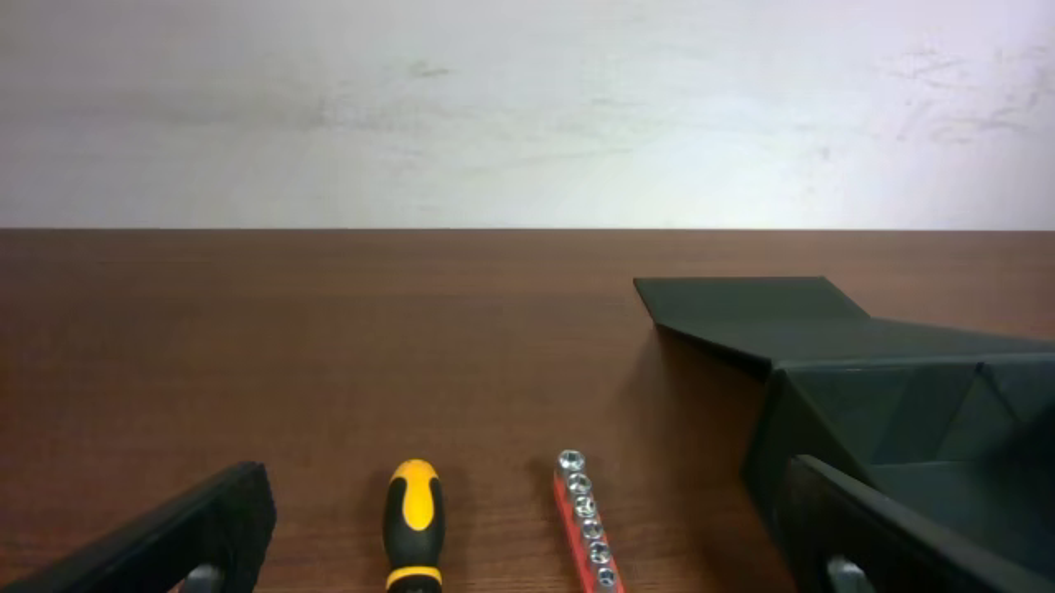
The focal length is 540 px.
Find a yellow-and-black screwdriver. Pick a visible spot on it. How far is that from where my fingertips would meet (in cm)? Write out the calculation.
Where the fingertips would meet: pixel (525, 487), depth ≈ 9.5 cm
Yellow-and-black screwdriver: pixel (412, 534), depth ≈ 25.2 cm
Ahead = object depth − fingertip depth = 25.2 − 9.5 = 15.7 cm
Right of the fingertips ≈ -5.5 cm
Down from the fingertips ≈ 7.8 cm
Distance = √(ahead² + right² + down²) = √(15.7² + (-5.5)² + 7.8²) = 18.4 cm
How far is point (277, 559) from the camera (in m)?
0.268
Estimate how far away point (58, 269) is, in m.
0.506
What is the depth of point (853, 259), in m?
0.609
